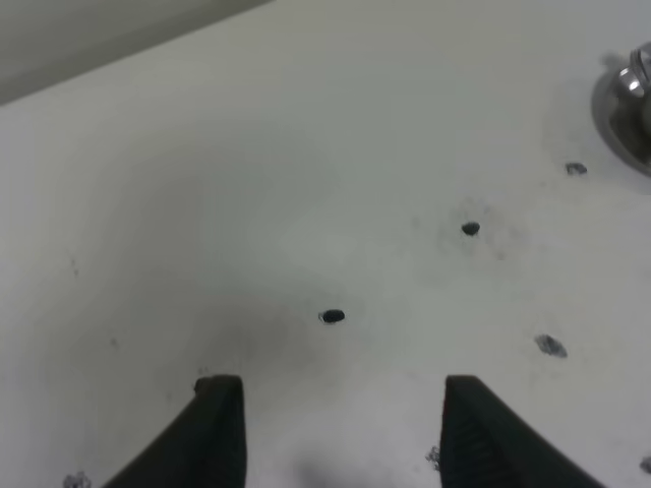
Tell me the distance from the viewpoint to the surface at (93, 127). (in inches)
13.6
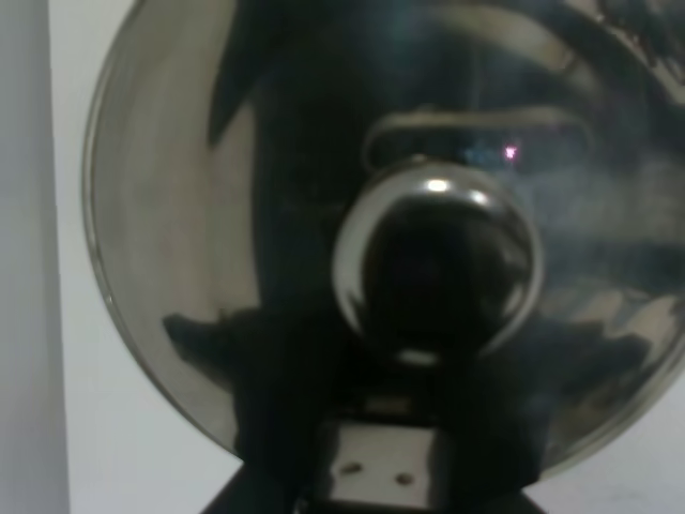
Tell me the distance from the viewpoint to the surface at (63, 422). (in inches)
14.0
